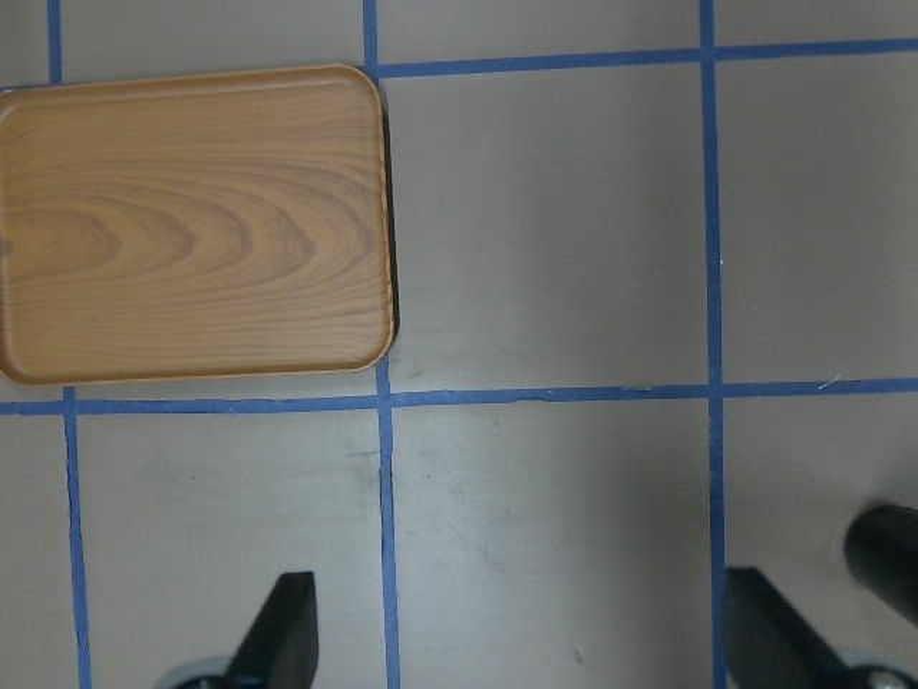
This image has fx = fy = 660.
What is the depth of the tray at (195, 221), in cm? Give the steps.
Actual size ≈ 21.9 cm
Edge pixels: (185, 78), (198, 375)
Size in pixels = √((198 - 185)² + (375 - 78)²) = 297 px
Depth = focal length · actual size / size in pixels = 660 · 21.9 / 297 = 48.7 cm
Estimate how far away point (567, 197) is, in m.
0.48
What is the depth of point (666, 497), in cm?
48.4
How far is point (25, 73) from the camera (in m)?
0.50
